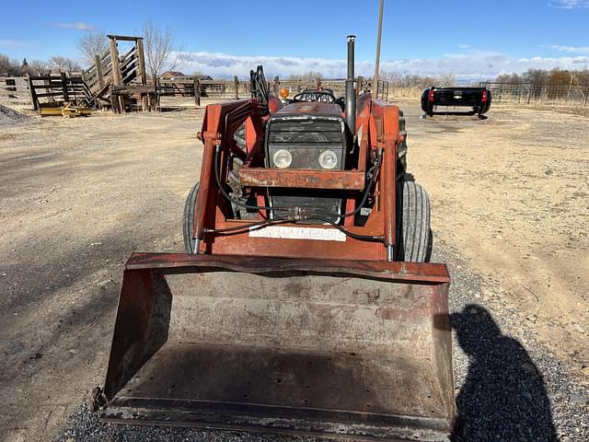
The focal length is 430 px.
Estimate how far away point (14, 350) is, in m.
2.871
